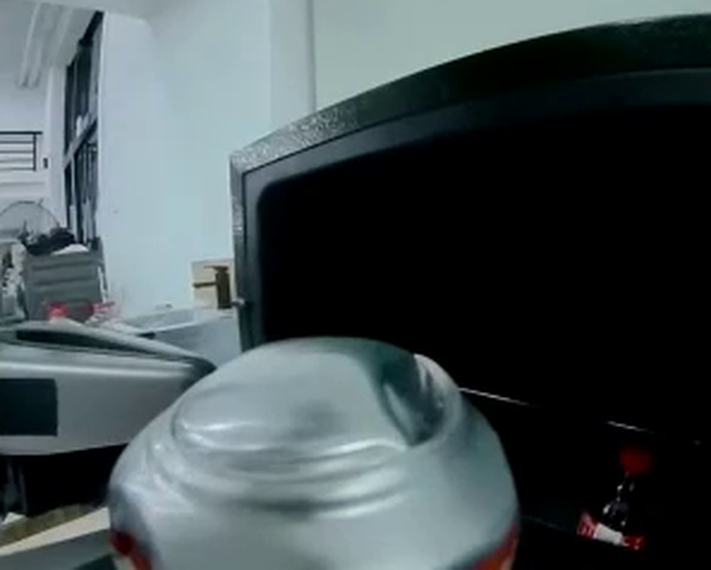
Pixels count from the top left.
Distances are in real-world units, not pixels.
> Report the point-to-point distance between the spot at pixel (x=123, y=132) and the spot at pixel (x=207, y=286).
185 cm.
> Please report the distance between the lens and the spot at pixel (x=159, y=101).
190 cm.
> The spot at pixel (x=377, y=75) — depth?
123 cm.
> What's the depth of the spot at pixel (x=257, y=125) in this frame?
137 cm.
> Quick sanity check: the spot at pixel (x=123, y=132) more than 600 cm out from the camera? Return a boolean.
False
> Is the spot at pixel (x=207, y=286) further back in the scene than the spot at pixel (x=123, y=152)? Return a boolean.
False
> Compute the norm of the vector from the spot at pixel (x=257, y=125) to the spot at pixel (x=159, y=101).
103 cm.
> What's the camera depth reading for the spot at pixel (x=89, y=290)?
195 cm.
